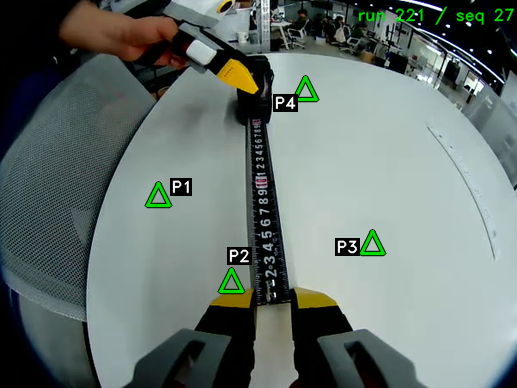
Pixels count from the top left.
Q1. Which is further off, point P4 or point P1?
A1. point P4

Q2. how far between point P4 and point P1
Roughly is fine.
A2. about 12 in

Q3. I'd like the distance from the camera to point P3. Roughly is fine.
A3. about 5 in

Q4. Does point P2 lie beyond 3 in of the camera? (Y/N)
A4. Y

